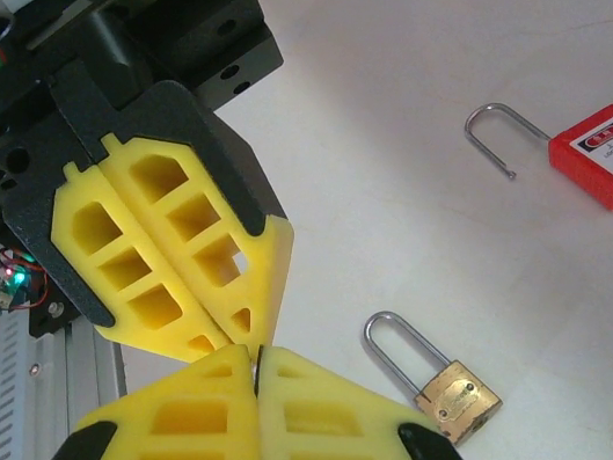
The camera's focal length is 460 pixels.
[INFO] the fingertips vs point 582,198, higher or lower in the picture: lower
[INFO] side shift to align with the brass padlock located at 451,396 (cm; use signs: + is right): 9
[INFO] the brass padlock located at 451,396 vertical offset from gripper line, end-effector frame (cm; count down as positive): 10
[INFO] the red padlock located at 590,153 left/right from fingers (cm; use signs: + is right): 17
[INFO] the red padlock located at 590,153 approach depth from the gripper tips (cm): 15
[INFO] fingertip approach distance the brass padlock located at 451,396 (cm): 8
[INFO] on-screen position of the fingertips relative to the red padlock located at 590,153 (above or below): below
